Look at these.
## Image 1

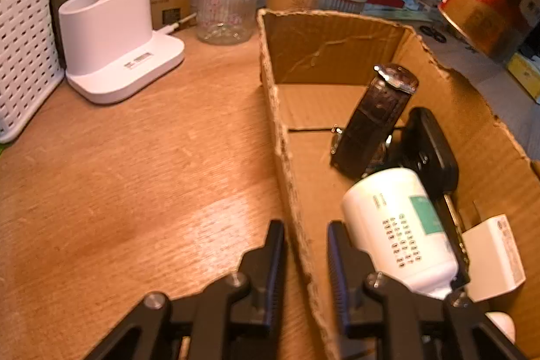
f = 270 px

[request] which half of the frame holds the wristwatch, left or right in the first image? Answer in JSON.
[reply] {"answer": "right"}
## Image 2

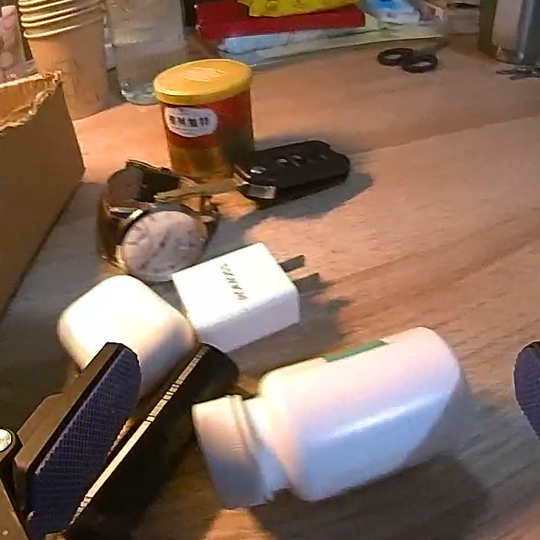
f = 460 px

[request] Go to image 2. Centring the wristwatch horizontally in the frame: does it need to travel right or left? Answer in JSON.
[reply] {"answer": "right"}
